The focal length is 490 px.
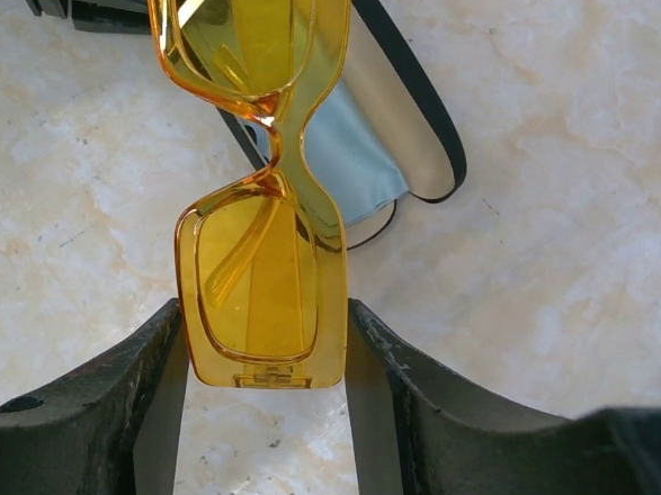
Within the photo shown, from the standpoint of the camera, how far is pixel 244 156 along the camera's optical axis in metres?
0.27

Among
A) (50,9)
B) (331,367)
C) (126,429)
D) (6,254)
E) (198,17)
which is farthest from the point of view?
(6,254)

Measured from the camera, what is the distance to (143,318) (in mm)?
261

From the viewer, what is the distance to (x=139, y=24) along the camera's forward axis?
0.26 m

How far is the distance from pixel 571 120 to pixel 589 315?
108mm

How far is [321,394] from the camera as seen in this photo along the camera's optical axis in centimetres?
26.6

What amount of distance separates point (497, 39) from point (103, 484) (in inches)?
11.63

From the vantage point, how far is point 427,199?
275 millimetres

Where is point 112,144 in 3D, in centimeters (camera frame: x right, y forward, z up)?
(-12.5, 26.5, 5.9)

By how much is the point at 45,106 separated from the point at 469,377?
0.28 m

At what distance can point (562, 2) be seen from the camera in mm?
288

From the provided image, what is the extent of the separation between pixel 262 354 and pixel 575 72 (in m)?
0.25

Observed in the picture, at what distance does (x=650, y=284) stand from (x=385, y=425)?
253mm

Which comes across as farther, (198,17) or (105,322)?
(105,322)

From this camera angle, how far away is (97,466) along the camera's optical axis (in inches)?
2.38

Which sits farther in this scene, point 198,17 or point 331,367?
point 331,367

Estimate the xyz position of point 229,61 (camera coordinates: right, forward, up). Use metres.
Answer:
(-0.024, 0.110, 0.043)

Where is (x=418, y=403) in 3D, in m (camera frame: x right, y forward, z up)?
(0.013, 0.077, -0.024)

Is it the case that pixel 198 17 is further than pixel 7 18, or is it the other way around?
pixel 7 18

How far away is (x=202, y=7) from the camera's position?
106mm

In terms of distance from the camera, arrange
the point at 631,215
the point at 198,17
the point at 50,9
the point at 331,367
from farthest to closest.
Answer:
the point at 631,215, the point at 50,9, the point at 331,367, the point at 198,17

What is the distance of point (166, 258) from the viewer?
26.4 centimetres

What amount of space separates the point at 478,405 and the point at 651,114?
0.28m
